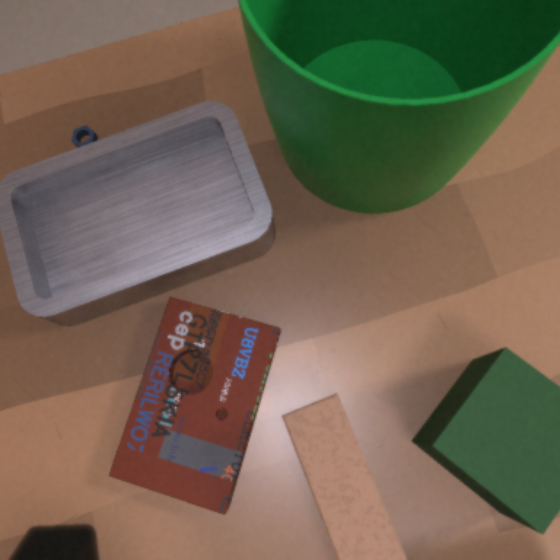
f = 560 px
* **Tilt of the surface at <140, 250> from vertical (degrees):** 90
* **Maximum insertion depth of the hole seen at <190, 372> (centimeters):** 0.7
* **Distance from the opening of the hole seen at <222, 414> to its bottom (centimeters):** 0.3
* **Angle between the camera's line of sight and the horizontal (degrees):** 76
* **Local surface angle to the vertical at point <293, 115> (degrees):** 3
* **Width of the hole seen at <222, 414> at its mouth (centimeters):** 0.5
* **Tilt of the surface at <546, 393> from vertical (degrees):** 90
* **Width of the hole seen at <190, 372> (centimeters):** 1.8
